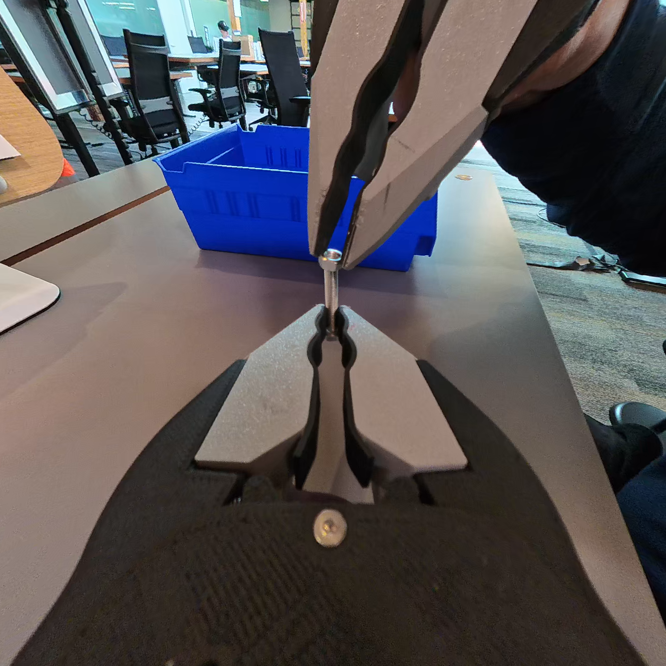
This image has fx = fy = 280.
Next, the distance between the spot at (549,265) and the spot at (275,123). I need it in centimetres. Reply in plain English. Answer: Taking depth into account, the spot at (549,265) and the spot at (275,123) are 412.1 cm apart.
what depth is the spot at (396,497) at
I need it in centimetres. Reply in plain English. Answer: Seen from the camera, the spot at (396,497) lies at a depth of 5.7 cm.
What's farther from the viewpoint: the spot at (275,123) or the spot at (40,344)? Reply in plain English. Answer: Out of the spot at (275,123) and the spot at (40,344), the one further from the camera is the spot at (275,123).
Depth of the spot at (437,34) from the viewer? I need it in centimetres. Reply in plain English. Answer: The camera sees the spot at (437,34) at a depth of 8.6 cm.
